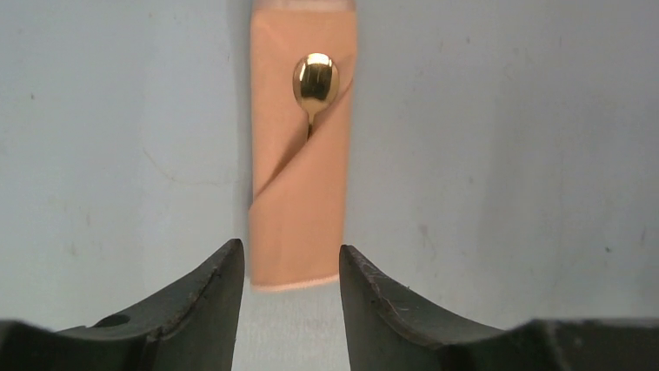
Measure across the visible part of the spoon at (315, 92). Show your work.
True span ≈ 3.9 cm
Opposite edges: (295, 99), (338, 85)
Apparent span = √((338 - 295)² + (99 - 85)²) = 45 px
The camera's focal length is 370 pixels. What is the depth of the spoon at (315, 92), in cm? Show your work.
Depth = focal length × true span / apparent span = 370 × 3.9 / 45 = 32.1 cm
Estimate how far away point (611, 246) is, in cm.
42.5
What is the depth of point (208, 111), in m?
0.324
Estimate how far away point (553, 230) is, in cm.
40.7
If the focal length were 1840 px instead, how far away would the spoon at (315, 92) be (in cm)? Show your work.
Depth = focal length × true span / apparent span = 1840 × 3.9 / 45 = 159.5 cm
